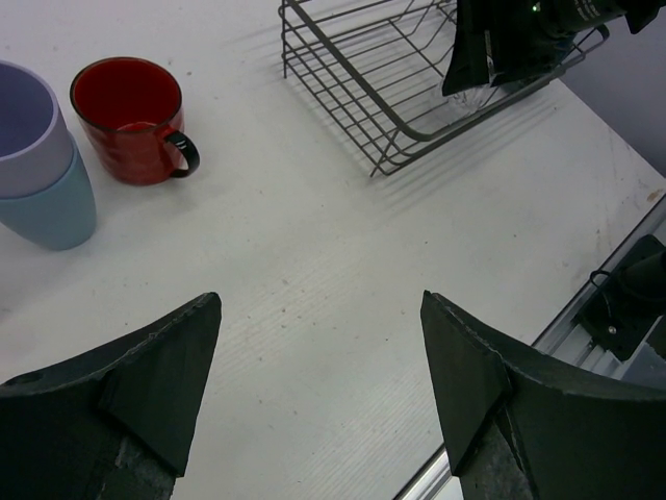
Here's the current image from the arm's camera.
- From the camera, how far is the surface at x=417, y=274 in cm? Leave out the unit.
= 44.3
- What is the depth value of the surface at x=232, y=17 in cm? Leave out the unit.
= 53.8
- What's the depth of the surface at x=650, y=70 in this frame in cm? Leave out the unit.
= 61.4
